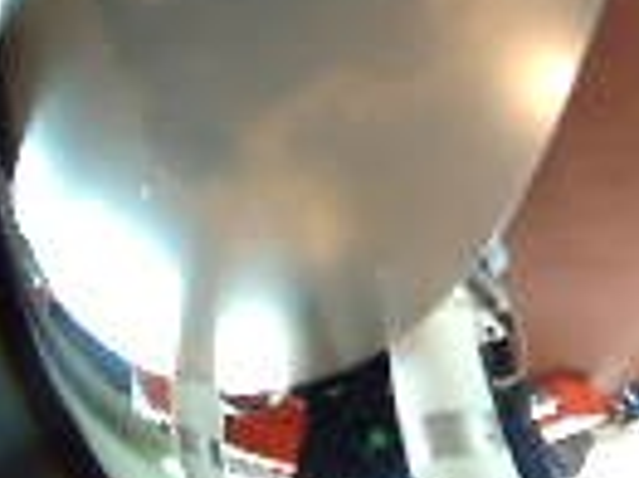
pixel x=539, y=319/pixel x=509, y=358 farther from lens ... Pixel x=539, y=319.
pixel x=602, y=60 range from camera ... 743mm.
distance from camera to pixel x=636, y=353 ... 2654mm.
